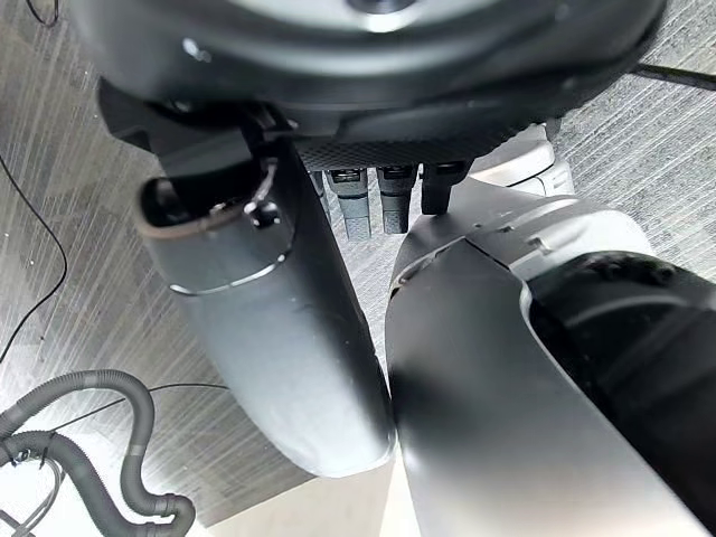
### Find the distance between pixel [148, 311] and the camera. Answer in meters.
about 0.950 meters

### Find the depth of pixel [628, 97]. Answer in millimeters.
about 482 millimeters

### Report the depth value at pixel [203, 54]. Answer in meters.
about 0.045 meters

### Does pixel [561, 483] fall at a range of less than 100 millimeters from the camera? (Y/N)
Y

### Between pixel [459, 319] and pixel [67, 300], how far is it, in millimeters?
about 1297 millimeters

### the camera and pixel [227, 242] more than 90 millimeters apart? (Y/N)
N

